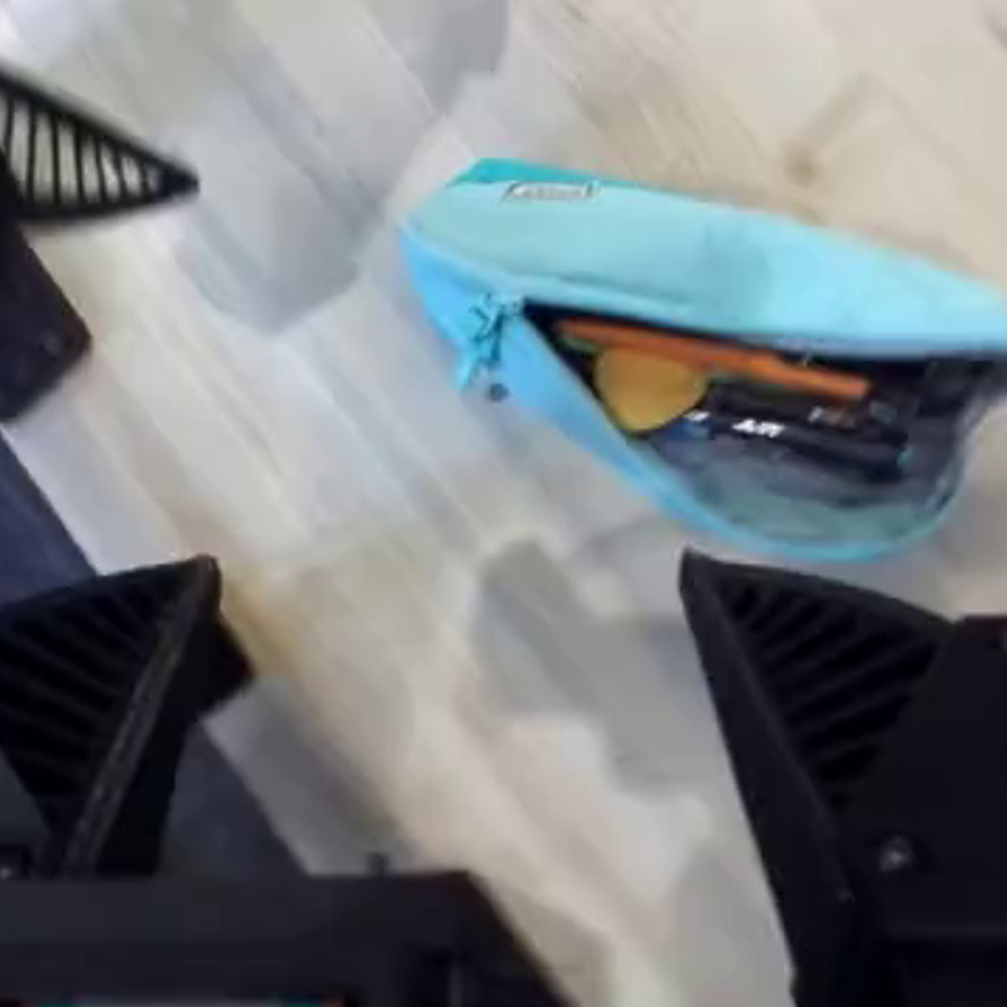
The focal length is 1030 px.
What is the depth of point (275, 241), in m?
0.471
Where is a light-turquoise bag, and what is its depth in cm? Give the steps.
Pixel: (540, 241)
Edge pixels: (666, 509), (754, 212)
Size in pixels = √((754 − 666)² + (509 − 212)²) = 310 px
True size ≈ 11.0 cm
Depth = focal length × true size ÷ size in pixels = 1030 × 11.0 ÷ 310 = 36.5 cm
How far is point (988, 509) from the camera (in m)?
0.399
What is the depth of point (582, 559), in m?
0.444
